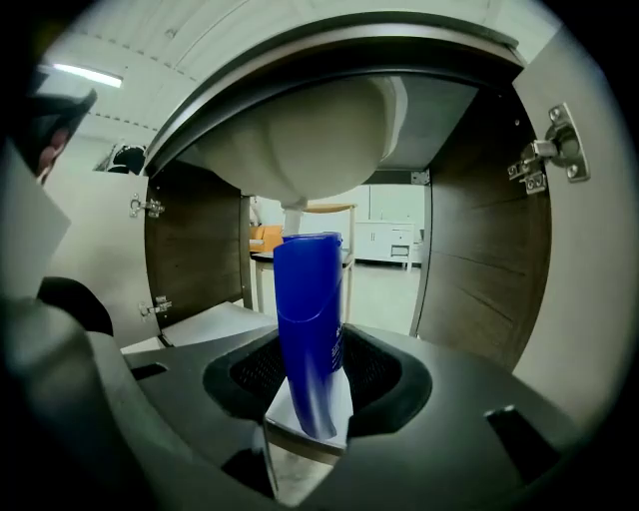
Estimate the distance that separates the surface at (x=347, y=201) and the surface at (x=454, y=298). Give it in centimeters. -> Around 288.3 cm, point to point.
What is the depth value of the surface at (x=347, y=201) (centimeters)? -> Roughly 288.5 cm from the viewpoint.
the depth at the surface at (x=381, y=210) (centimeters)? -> Maybe 272.3 cm.
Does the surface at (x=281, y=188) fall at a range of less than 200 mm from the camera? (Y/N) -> N.
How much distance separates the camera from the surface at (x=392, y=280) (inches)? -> The surface at (x=392, y=280) sits about 71.5 in away.
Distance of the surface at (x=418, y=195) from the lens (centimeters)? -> Close to 246.7 cm.
